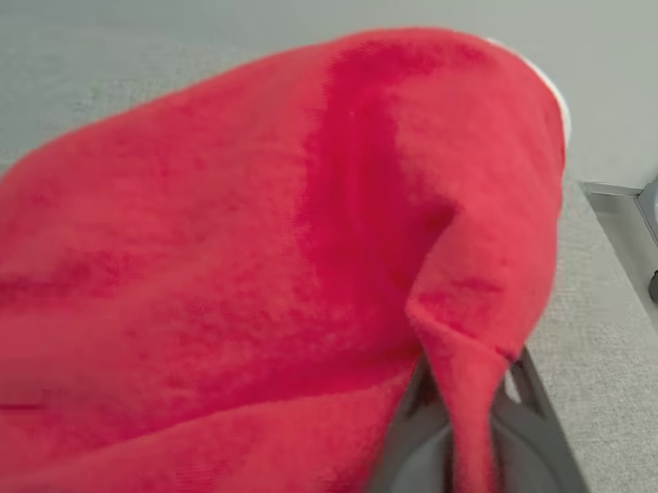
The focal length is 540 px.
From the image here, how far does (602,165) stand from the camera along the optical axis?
76.1 cm

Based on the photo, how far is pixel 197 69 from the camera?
0.278 metres

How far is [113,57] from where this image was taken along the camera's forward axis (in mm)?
270

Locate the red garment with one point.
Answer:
(193, 339)

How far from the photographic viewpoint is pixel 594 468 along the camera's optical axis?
0.183 m

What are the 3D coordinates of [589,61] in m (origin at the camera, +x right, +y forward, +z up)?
(0.312, 0.616, 0.228)

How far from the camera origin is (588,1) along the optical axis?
55.6cm

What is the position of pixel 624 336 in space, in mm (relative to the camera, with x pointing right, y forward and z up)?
(144, 237, -43)

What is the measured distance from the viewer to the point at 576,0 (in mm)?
555

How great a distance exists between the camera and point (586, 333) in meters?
0.230

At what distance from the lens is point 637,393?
214mm
